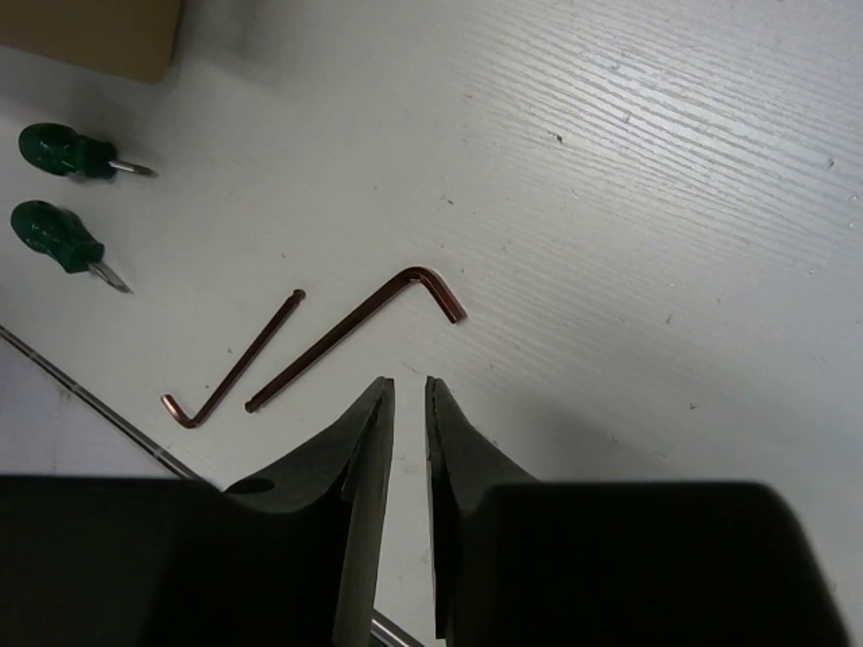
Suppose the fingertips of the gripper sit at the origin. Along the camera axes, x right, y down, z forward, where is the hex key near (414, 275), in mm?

(-3, -46, 133)

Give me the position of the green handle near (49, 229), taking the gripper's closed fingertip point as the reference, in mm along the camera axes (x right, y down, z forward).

(-259, -87, 213)

